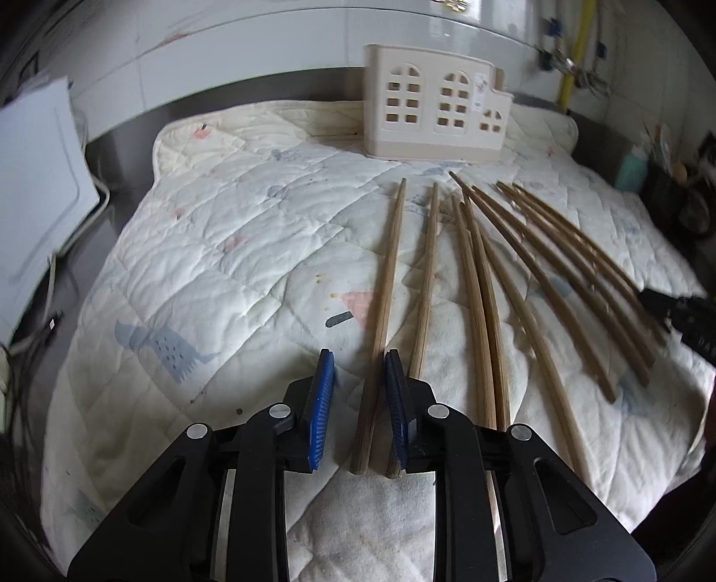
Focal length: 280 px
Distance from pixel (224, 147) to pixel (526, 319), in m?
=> Approx. 0.411 m
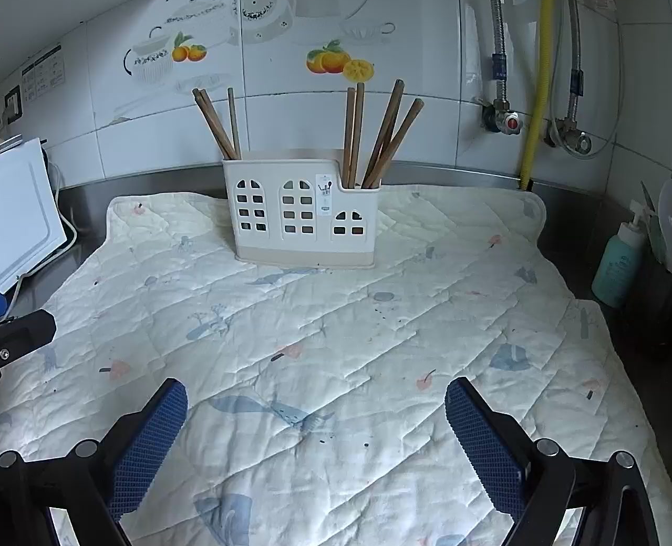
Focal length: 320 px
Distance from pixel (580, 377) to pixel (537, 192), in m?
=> Approx. 0.324 m
